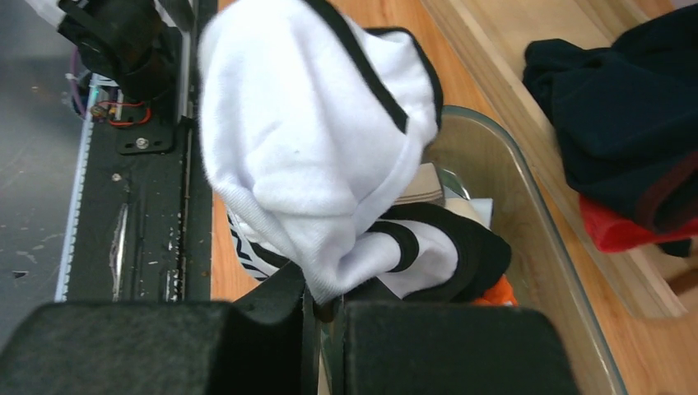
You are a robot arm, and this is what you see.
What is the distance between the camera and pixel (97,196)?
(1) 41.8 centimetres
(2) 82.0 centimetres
1
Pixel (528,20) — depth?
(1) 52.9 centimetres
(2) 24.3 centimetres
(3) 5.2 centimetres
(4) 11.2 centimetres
1
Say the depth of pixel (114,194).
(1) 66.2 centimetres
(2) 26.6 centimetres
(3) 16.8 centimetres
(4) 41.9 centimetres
4
